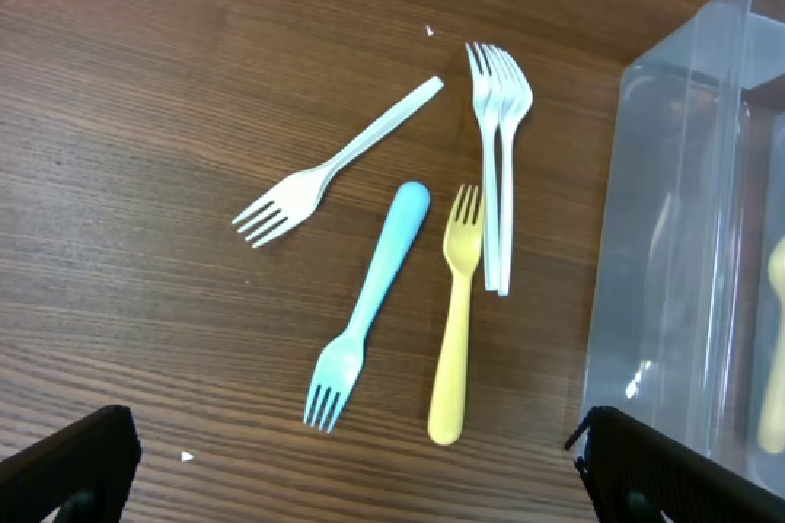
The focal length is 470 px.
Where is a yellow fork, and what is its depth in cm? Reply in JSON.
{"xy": [465, 223], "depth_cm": 30.4}
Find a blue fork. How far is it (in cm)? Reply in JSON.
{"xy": [338, 367], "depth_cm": 27.8}
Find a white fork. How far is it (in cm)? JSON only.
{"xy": [286, 204], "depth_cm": 28.2}
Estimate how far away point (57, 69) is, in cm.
26.6
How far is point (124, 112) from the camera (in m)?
0.271
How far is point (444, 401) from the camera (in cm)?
28.7
